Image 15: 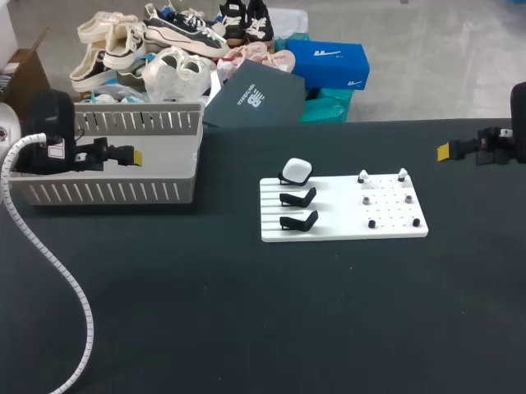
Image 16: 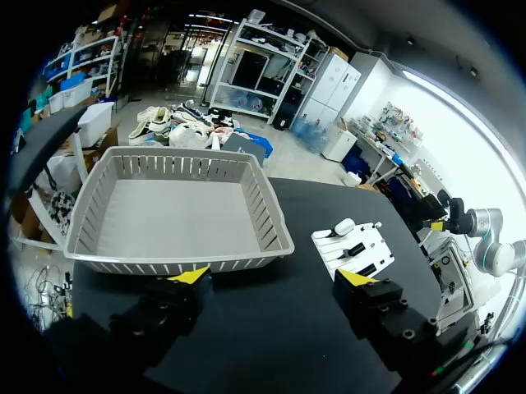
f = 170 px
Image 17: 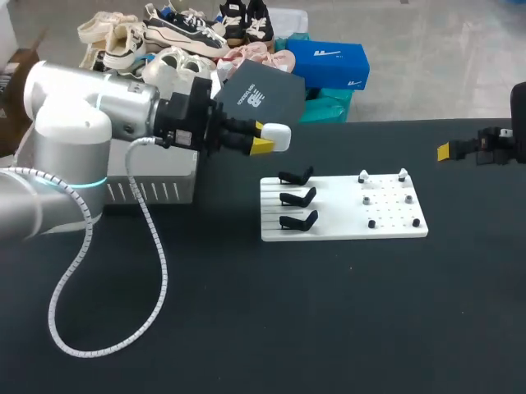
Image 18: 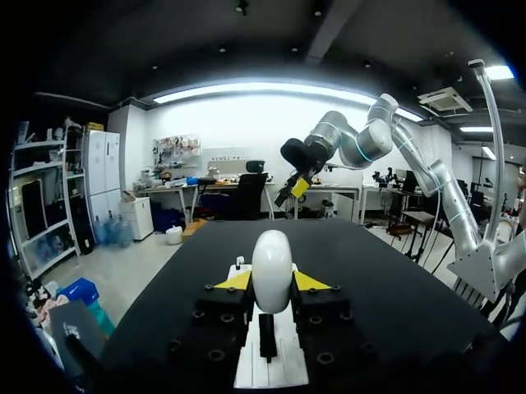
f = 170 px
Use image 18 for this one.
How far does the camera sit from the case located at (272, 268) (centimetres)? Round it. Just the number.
9
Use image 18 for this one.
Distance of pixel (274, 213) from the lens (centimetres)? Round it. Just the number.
344
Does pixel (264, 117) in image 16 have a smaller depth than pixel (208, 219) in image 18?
no
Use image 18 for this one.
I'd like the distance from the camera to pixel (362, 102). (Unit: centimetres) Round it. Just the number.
262
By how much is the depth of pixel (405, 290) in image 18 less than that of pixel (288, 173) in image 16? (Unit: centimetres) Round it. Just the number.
181
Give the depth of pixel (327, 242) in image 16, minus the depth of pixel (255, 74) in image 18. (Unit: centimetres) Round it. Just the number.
-197
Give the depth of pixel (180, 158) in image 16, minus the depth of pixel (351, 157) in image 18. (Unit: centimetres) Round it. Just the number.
-16
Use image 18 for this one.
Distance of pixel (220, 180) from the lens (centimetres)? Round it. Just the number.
293
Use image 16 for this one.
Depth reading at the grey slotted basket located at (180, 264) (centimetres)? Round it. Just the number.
17
